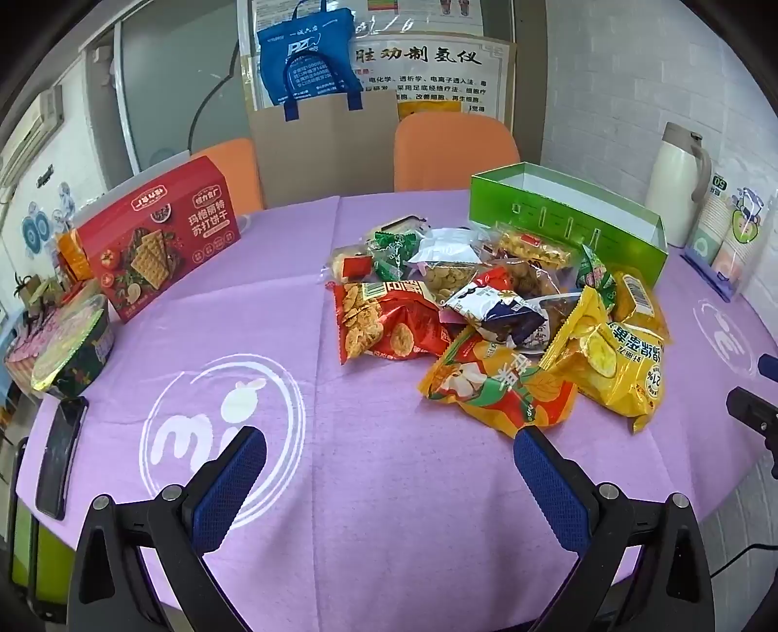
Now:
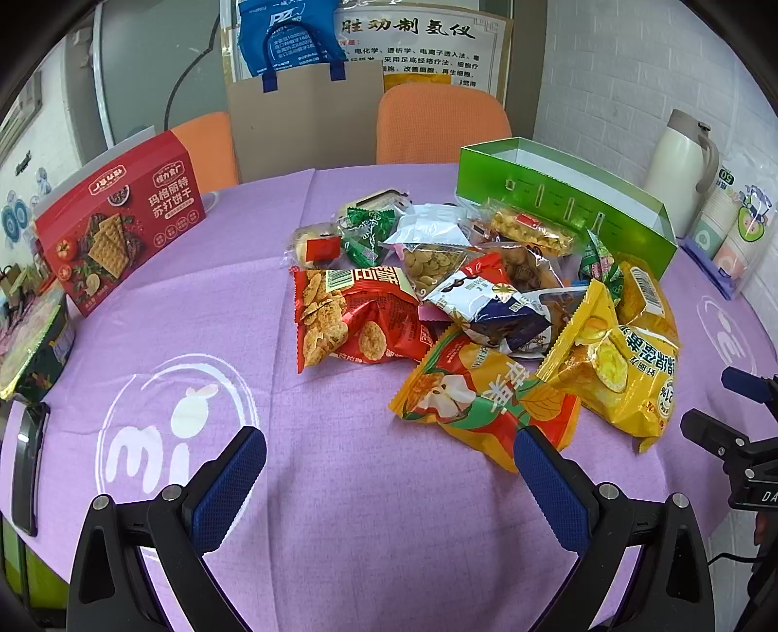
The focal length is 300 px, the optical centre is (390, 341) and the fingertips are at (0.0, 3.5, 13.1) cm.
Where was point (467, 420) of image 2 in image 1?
[480, 398]
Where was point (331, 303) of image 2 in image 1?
[369, 308]
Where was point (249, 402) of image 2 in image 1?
[295, 391]
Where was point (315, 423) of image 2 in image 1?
[354, 406]
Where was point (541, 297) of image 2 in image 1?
[541, 303]
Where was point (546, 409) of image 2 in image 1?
[546, 392]
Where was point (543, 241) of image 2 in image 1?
[545, 257]
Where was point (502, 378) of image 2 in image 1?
[508, 365]
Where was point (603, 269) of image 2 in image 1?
[596, 278]
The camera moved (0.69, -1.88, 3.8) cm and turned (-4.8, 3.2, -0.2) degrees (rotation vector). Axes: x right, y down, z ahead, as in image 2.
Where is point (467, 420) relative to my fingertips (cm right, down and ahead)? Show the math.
In image 1: (480, 398)
Lens distortion: small
Corrected for the turn = (480, 398) rotated by (4.8, -3.2, 0.2) degrees = (461, 372)
Shift in y = 372 - 420 = -48 px
Pixels from centre = 372 - 341 = 31 px
Depth = (focal length * move down - pixels from centre * move ahead) / shift = (300 * (-1.88) - 31 * 3.8) / (-48) = (-564 - 117.8) / (-48) = -681.8 / (-48) = 14.2 cm
Right of the camera ≈ 3.8 cm
Down from the camera ≈ 3.9 cm
From the fingertips = (right, down, depth) - fingertips = (3.8, 3.9, 14.2) - (0.0, 3.5, 13.1) = (3.8, 0.4, 1.1) cm
If I closed now, would that point be between the fingertips? maybe
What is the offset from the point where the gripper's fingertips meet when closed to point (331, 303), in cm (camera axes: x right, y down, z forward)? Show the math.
In image 1: (369, 308)
Lens distortion: small
Corrected for the turn = (369, 308) rotated by (4.8, -3.2, 0.2) degrees = (352, 282)
Shift in x = 352 - 331 = 21 px
Pixels from centre = 352 - 390 = -38 px
Depth = (focal length * move right - pixels from centre * move ahead) / shift = (300 * 0.69 - (-38) * 3.8) / 21 = (207 - (-144.4)) / 21 = 351.4 / 21 = 16.7 cm
Right of the camera = (x - centre x) * depth / focal length = (331 - 390) * 16.7 / 300 = -3.3 cm
Down from the camera = (y - centre y) * depth / focal length = (303 - 341) * 16.7 / 300 = -2.1 cm
From the fingertips = (right, down, depth) - fingertips = (-3.3, -2.1, 16.7) - (0.0, 3.5, 13.1) = (-3.3, -5.6, 3.6) cm
If I closed now, would that point be between the fingertips? no
